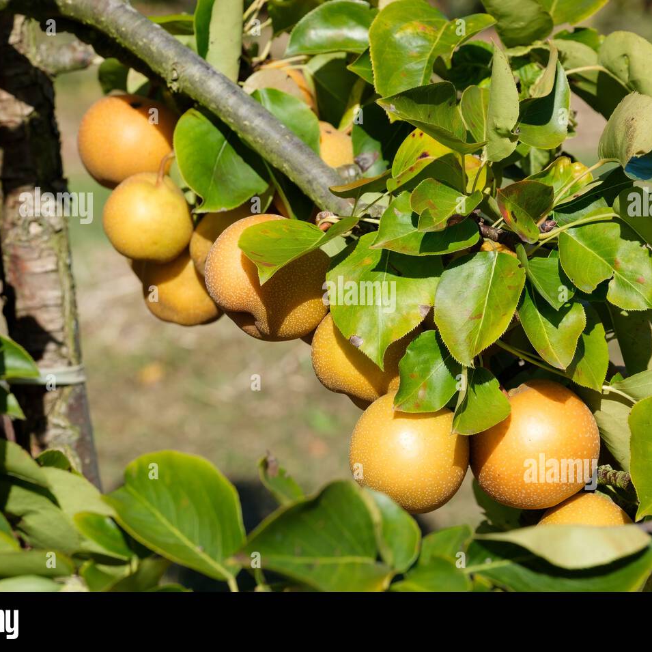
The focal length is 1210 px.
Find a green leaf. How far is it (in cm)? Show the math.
Position in the image: (555, 577)
Edges: (468, 564), (651, 572)
Span in pixels = √((651 − 468)² + (572 − 564)²) = 183 px
Actual span ≈ 9.1 cm
Distance = focal length × actual span ÷ span in pixels = 1210 × 9.1 ÷ 183 = 60.2 cm
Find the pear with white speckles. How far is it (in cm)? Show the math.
Position in the image: (536, 448)
Edges: (491, 496), (581, 401)
Span in pixels = √((581 − 491)² + (496 − 401)²) = 131 px
Actual span ≈ 7.7 cm
Distance = focal length × actual span ÷ span in pixels = 1210 × 7.7 ÷ 131 = 71.1 cm
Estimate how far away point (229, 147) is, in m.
0.82
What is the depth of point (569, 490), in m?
0.71
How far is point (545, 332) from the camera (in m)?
0.69
